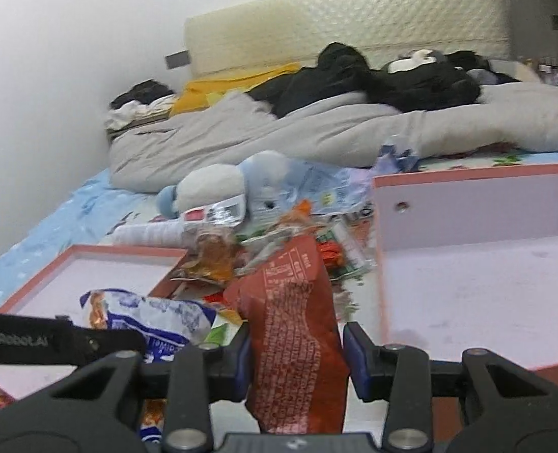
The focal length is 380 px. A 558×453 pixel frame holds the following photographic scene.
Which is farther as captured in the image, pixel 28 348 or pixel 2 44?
pixel 2 44

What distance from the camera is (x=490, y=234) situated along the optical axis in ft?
1.59

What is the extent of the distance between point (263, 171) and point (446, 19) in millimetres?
1628

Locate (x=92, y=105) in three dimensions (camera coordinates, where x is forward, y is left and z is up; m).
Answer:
(1.852, 1.040, 0.680)

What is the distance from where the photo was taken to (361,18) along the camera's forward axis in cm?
174.6

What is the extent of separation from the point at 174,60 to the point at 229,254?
1995mm

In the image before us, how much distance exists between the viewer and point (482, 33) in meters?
1.60

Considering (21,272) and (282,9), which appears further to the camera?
(282,9)

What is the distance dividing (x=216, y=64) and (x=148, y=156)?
1173 mm

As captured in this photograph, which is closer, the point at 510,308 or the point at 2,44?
the point at 510,308

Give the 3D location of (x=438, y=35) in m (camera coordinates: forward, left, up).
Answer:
(1.670, -0.814, 1.005)

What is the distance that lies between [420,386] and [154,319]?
177mm

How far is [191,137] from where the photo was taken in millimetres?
1121

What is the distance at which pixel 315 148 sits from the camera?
30.51 inches

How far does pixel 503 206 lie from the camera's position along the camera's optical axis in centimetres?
46.1

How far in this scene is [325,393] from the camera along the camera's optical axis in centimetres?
11.8

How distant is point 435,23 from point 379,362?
6.731ft

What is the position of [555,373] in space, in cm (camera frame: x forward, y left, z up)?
(17.5, -17.0, -9.0)

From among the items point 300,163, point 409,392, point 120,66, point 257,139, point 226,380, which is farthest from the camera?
point 120,66

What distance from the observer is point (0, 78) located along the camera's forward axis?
4.021 ft

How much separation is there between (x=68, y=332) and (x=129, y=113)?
205.8cm

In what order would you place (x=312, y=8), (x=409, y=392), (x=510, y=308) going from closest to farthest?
1. (x=409, y=392)
2. (x=510, y=308)
3. (x=312, y=8)

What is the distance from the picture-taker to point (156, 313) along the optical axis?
0.22 m
